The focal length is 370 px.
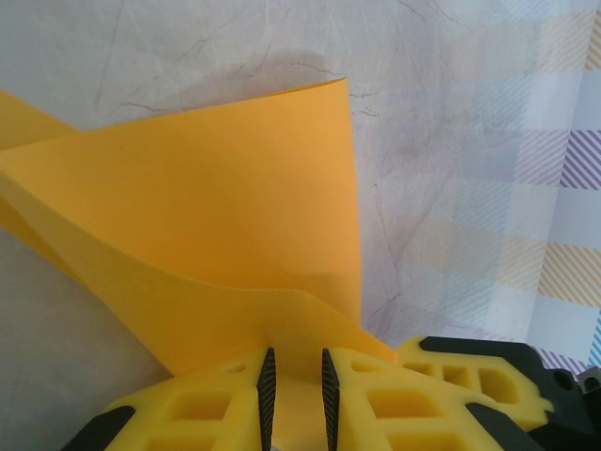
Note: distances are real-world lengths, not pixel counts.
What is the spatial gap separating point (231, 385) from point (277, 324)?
2.0cm

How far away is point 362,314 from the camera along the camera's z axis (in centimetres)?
14.0

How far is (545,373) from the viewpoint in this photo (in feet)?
0.38

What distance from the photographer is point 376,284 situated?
0.473ft

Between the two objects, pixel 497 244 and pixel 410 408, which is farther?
pixel 497 244

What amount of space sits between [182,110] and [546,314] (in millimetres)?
665

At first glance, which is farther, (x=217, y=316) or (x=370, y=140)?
(x=370, y=140)

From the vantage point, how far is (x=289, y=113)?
0.280 feet

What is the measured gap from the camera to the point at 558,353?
561mm

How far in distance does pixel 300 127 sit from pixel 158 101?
1.32 inches

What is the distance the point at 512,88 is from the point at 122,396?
0.908 ft

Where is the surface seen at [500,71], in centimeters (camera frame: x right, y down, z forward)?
(12.2, -9.2, 21.7)

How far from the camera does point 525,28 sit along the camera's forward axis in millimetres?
243

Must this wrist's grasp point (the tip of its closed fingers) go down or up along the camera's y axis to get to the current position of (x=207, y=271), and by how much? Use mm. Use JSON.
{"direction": "up", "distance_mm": 26}

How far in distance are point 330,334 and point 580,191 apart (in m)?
0.60

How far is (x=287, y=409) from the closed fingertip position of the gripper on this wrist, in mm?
19

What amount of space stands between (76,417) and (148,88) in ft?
0.20

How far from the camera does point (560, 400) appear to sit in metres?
0.11

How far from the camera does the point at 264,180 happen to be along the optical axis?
0.08 meters

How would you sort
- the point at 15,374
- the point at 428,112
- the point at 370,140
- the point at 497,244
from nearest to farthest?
1. the point at 15,374
2. the point at 370,140
3. the point at 428,112
4. the point at 497,244

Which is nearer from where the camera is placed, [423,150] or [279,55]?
[279,55]

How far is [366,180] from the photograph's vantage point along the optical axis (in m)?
0.12

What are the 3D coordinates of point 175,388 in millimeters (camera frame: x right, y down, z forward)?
(-22, 30, 69)

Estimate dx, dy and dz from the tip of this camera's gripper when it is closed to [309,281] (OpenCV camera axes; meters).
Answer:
(0.003, -0.020, 0.008)

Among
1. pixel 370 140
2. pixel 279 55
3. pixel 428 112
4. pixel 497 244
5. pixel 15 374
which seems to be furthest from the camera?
pixel 497 244

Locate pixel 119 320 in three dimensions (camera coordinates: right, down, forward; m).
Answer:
(-0.033, 0.018, 0.068)

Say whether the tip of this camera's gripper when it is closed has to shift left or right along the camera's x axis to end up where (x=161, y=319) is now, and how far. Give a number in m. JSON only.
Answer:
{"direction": "left", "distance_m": 0.026}
